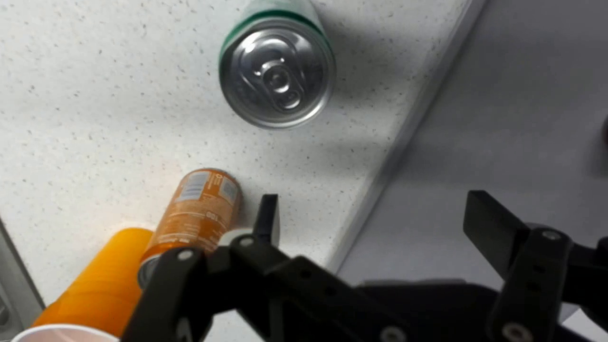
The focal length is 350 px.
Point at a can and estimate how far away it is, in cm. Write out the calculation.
Location: (277, 60)
Edges: (219, 64), (335, 64)
Size in the image = 335 - 219 = 116 px
Real size ≈ 5.2 cm
Depth = focal length * real size / size in the image = 350 * 5.2 / 116 = 15.7 cm
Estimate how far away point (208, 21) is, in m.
0.244
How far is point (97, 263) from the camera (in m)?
0.298
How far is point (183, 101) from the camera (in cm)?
27.6
